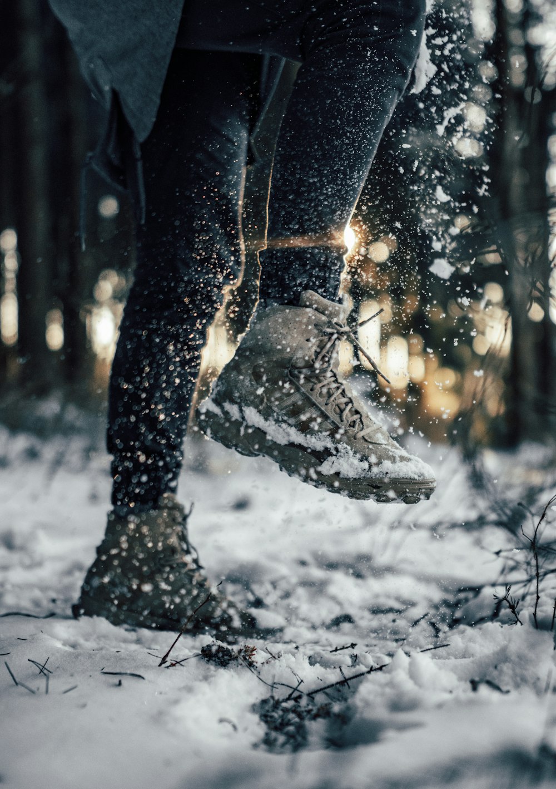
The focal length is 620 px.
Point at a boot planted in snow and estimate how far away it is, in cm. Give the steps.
Pixel: (157, 578)
Edges: (100, 545), (254, 635)
Span in the image = √((254 - 100)² + (635 - 545)²) = 178 px
Real span ≈ 23.3 cm
Distance from the camera = focal length · real span / span in the image = 620 · 23.3 / 178 = 81.2 cm
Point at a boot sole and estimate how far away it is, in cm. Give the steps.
Pixel: (306, 462)
Edges: (197, 420), (429, 498)
Span in the image = √((429 - 197)² + (498 - 420)²) = 245 px
Real span ≈ 30.3 cm
Distance from the camera = focal length · real span / span in the image = 620 · 30.3 / 245 = 76.7 cm
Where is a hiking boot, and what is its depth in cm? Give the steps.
Pixel: (308, 409)
Edges: (242, 343), (408, 503)
Span in the image = √((408 - 242)² + (503 - 343)²) = 231 px
Real span ≈ 28.9 cm
Distance from the camera = focal length · real span / span in the image = 620 · 28.9 / 231 = 77.6 cm
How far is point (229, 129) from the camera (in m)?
0.835
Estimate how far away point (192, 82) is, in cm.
82.6
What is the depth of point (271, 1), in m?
0.758
